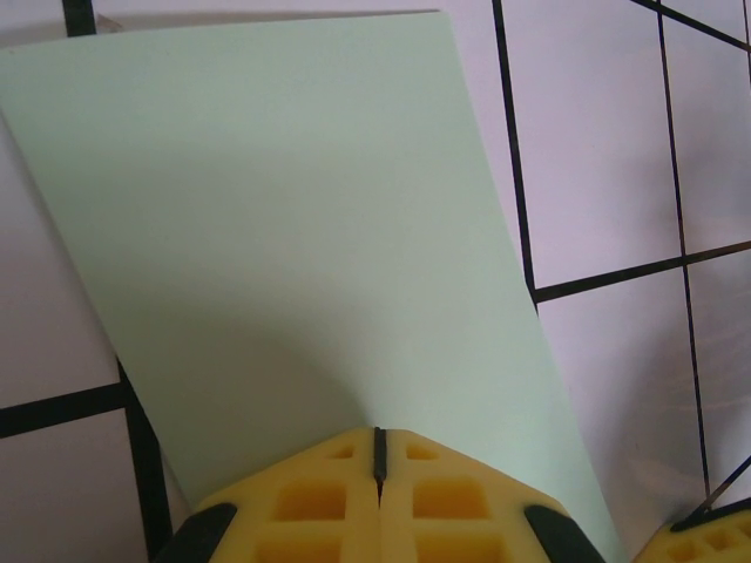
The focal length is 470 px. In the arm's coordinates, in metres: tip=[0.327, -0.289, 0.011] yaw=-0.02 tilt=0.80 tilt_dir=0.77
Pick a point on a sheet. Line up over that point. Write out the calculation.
Sheet: pixel (295, 235)
Going straight down, the gripper lands at: (369, 448)
Offset right in the picture ≈ -0.018 m
Offset up in the picture ≈ 0.044 m
Picture right, in the arm's axes = (cos(yaw), sin(yaw)) = (cos(-0.02), sin(-0.02)) = (1.000, -0.020)
Picture up, in the arm's axes = (-sin(yaw), cos(yaw)) = (0.020, 1.000)
Move = offset right * picture right + offset up * picture up = -0.018 * (1.000, -0.020) + 0.044 * (0.020, 1.000) = (-0.017, 0.044) m
Goal = tip + move = (0.327, -0.289) + (-0.017, 0.044) = (0.310, -0.245) m
Distance to move = sqrt((-0.017)^2 + 0.044^2) = 0.047 m
Lined up before moving (within 0.02 m)? 0.047 >= 0.02, so no
